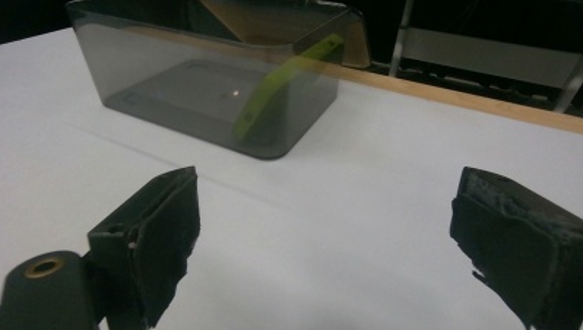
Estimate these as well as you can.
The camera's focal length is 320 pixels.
lens-to-point at (62, 183) distance: 24.6 cm
the point at (19, 130) distance from viewpoint: 30.1 cm
direct distance the point at (557, 162)–the point at (333, 94): 22.4 cm
further back: the point at (557, 162) or the point at (532, 37): the point at (532, 37)
range delta the point at (563, 127) minus the point at (40, 269): 30.0 cm
dist the point at (563, 127) to the point at (19, 130): 57.3 cm
the point at (333, 94) camera range: 35.9 cm
